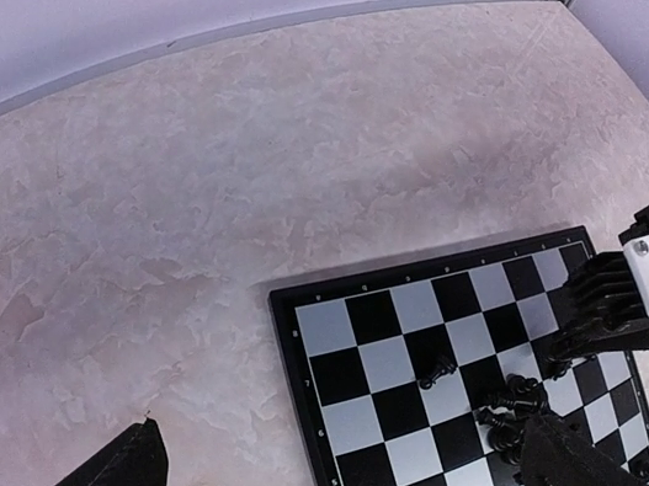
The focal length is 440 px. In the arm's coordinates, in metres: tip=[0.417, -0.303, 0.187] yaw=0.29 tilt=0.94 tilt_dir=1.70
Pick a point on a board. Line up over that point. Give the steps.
Board: at (402, 455)
Spot straight below the gripper: (284, 442)
Offset right in the image ≈ 0.070 m
Offset up in the image ≈ -0.010 m
Image right, in the arm's axes = (cos(yaw), sin(yaw)) = (cos(0.29), sin(0.29)) = (0.958, 0.286)
Image up, in the arm's axes = (-sin(yaw), cos(yaw)) = (-0.286, 0.958)
Move = offset right × image right + offset up × image up = 0.070 × (0.958, 0.286) + (-0.010) × (-0.286, 0.958) = (0.070, 0.010) m
Goal = tip + move = (0.417, -0.303) + (0.070, 0.010) = (0.487, -0.293) m
Length of the move = √(0.070² + 0.010²) = 0.071 m
Lined up already (within 0.02 m)? 0.071 ≥ 0.02, so no
